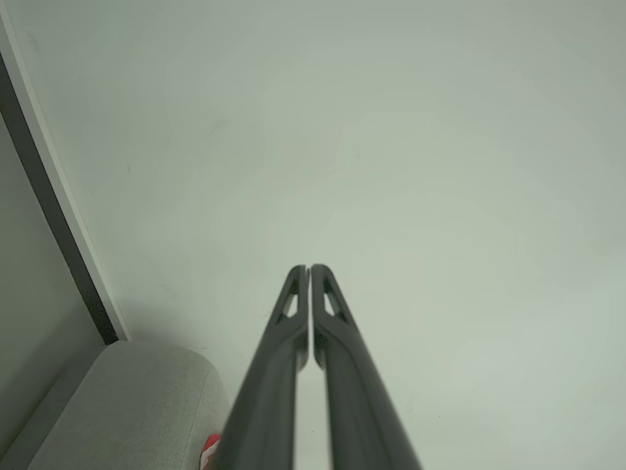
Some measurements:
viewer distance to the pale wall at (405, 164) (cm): 58.3
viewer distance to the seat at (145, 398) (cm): 54.0
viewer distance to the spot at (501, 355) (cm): 82.0
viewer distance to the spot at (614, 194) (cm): 60.2
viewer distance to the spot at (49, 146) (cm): 55.4
